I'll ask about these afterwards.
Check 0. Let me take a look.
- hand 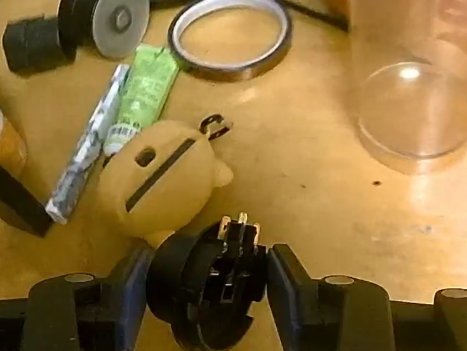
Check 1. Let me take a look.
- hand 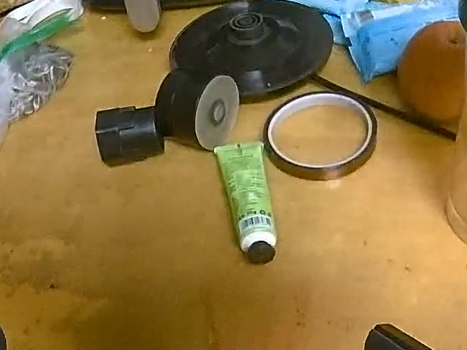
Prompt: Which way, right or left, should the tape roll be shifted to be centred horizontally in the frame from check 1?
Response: left

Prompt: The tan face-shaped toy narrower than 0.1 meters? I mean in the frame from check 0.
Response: Yes

